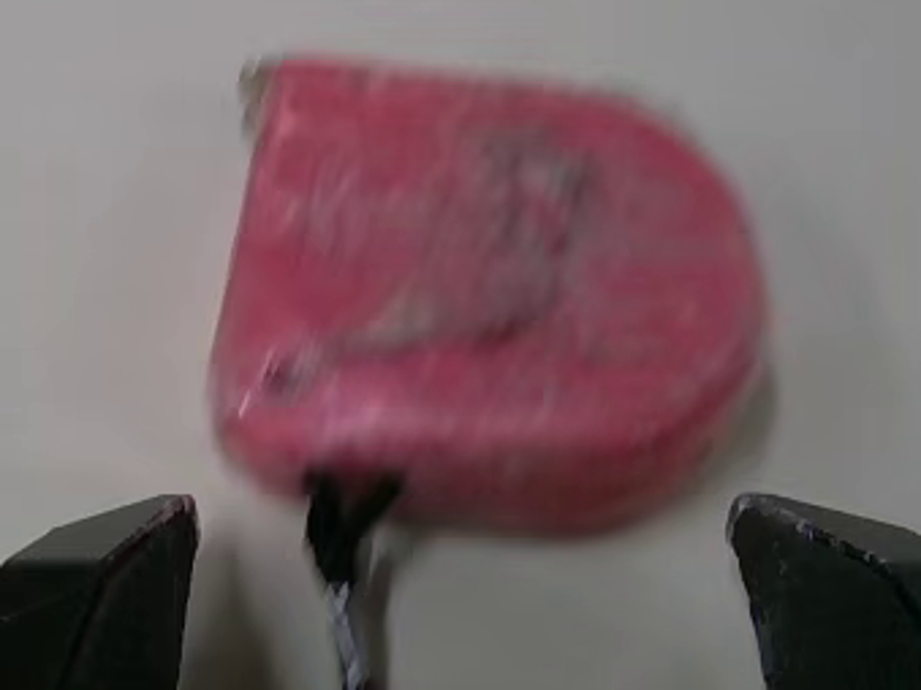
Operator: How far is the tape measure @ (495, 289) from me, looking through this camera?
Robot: 11.4 centimeters
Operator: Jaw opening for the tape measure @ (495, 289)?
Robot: 5.9 centimeters
